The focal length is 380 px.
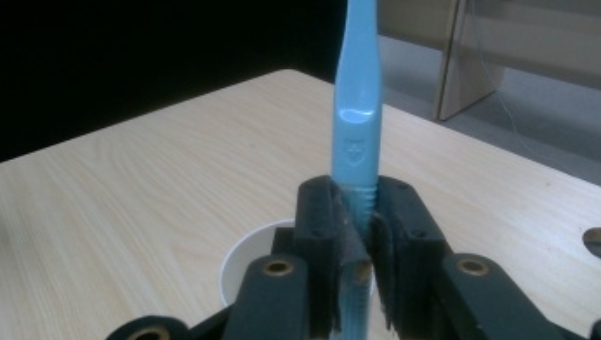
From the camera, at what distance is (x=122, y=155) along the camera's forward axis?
45.7 cm

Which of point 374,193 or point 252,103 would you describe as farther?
point 252,103

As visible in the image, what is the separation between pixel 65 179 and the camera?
1.385ft

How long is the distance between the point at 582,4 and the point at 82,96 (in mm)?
1263

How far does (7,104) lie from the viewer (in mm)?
495

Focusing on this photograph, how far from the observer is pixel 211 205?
372mm

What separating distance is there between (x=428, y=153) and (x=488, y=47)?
1.082 m

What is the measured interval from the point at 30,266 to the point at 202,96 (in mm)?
330

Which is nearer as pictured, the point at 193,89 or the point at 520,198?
the point at 520,198

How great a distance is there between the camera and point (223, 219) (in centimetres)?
35.4

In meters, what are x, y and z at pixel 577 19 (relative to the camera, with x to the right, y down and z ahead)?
(0.801, -0.435, 1.062)

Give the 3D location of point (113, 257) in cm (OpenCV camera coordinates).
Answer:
(-15.8, 7.5, 32.4)

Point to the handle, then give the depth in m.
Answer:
(358,226), 0.096 m

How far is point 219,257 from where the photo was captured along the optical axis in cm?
31.6

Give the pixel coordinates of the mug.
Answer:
(245, 264)

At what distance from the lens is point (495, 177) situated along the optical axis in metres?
0.376

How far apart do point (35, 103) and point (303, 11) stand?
43.8cm

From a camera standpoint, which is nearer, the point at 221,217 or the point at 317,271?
the point at 317,271

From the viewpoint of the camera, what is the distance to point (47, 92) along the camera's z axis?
51.3cm
